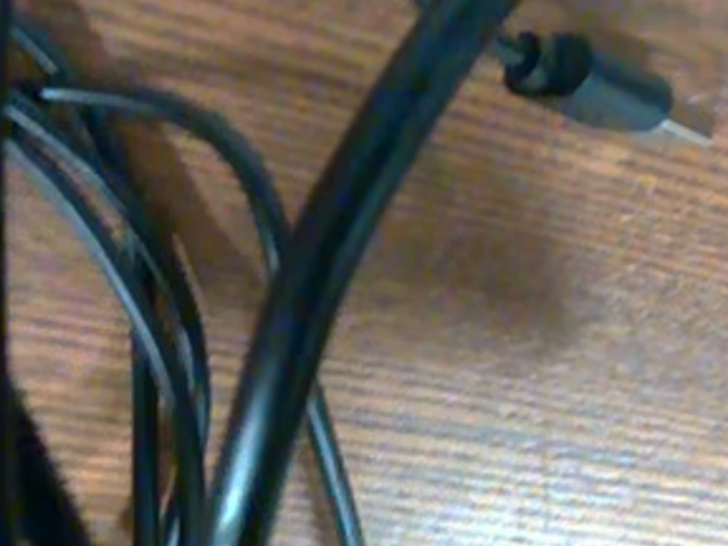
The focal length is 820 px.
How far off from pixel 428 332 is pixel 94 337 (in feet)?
0.150

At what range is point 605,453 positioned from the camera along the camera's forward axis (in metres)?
0.125

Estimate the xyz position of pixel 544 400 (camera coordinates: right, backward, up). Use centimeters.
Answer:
(2.8, -12.3, -1.9)

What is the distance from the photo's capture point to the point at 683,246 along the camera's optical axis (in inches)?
4.86

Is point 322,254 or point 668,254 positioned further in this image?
point 668,254

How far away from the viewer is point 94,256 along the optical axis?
4.22 inches

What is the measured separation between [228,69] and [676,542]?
100mm

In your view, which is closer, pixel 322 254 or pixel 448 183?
pixel 322 254

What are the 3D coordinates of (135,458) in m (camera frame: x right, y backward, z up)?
(-0.031, -0.112, -0.025)

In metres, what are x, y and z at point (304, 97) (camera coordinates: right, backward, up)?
(-0.008, -0.112, 0.023)

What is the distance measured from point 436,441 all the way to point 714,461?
47mm

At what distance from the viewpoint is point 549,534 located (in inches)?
4.94

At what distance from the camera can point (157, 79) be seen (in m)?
0.109

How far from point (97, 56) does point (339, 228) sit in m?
0.066

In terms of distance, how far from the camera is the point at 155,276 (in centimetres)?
11.0

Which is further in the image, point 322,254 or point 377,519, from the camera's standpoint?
point 377,519

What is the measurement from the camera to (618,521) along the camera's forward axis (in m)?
0.127

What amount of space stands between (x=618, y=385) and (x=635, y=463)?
0.044ft

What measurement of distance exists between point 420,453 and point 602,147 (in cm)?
5.2

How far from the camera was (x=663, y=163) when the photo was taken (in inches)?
4.77

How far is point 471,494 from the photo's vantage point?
0.402 feet
